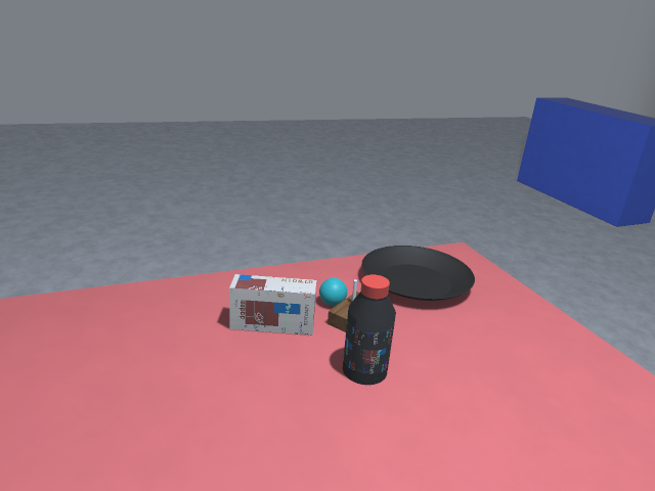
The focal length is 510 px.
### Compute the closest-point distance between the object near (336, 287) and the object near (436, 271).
2 inches

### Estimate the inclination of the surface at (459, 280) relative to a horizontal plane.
29°

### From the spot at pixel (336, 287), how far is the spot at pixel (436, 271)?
8 inches

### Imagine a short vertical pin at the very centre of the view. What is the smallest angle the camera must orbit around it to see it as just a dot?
65°

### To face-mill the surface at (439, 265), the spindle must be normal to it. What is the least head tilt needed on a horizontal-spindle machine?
62°

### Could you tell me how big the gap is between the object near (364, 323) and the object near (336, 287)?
4 inches

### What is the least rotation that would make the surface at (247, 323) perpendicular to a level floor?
0°

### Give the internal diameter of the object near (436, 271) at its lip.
7 inches

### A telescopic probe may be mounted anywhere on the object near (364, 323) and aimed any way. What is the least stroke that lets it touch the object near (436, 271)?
5 inches

